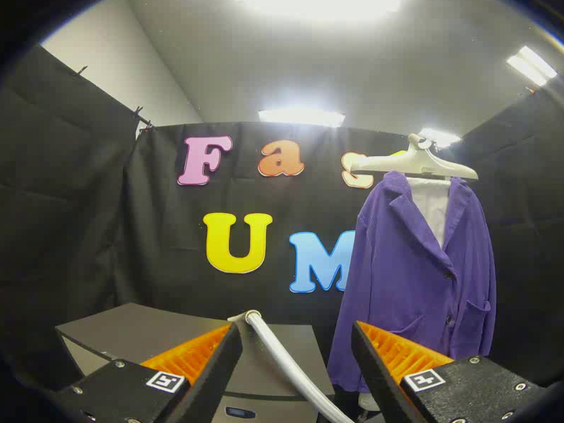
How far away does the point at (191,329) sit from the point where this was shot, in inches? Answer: 16.3
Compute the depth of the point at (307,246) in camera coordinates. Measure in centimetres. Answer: 101.4
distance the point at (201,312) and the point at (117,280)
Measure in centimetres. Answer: 42.4
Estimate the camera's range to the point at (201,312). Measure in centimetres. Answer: 88.3
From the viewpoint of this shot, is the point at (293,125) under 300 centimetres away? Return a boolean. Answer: true
